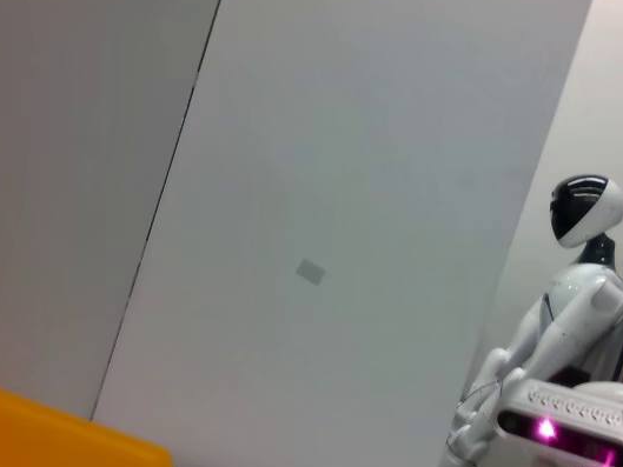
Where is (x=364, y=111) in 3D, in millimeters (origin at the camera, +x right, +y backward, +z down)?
(60, -820, -139)

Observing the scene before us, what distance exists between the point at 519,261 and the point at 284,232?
79.03 inches

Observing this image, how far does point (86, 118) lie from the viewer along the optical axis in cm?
63.4

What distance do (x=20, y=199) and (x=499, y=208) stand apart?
50.0 cm

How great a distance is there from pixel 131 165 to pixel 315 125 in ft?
0.703

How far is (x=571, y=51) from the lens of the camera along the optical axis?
0.808 m

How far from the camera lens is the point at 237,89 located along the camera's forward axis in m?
0.834

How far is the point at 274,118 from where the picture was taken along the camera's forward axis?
32.62 inches

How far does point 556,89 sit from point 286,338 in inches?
16.00

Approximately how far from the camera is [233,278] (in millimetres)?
828

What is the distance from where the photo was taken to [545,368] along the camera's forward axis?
188.9 cm

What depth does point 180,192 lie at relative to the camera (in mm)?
836

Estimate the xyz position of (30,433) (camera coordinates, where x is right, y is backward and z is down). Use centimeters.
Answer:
(-20.9, -52.8, 14.9)

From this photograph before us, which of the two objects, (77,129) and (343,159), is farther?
(343,159)

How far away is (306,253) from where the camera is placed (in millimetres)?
822

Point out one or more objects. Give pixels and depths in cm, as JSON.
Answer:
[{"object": "yellow bin", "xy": [37, 453], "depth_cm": 52.7}]

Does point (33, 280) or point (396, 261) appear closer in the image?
point (33, 280)

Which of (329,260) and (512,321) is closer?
(329,260)
